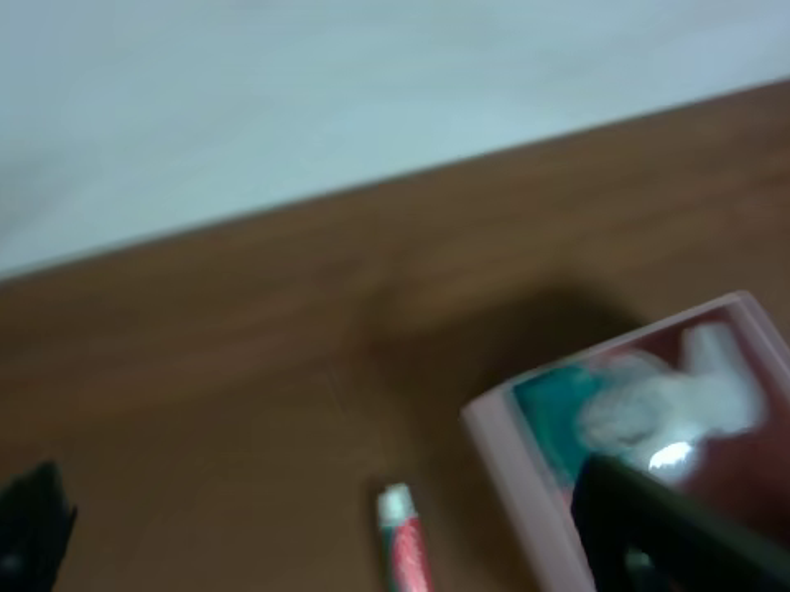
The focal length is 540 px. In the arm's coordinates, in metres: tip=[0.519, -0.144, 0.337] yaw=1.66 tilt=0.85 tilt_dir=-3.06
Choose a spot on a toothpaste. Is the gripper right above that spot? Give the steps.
Toothpaste: at (397, 515)
Going straight down, the gripper lands at: (323, 508)
Error right in the picture ≈ 0.055 m
Error up in the picture ≈ -0.004 m
Picture right, in the arm's axes = (cos(yaw), sin(yaw)) = (cos(1.66), sin(1.66)) = (-0.089, 0.996)
Picture up, in the arm's axes = (-sin(yaw), cos(yaw)) = (-0.996, -0.089)
Move = error right * picture right + error up * picture up = 0.055 * (-0.089, 0.996) + (-0.004) * (-0.996, -0.089) = (-0.001, 0.055) m
Target = tip + move = (0.519, -0.144) + (-0.001, 0.055) = (0.518, -0.089) m
Length of the move = sqrt((-0.001)^2 + 0.055^2) = 0.055 m
Lined up (within 0.02 m)? 0.055 >= 0.02, so no
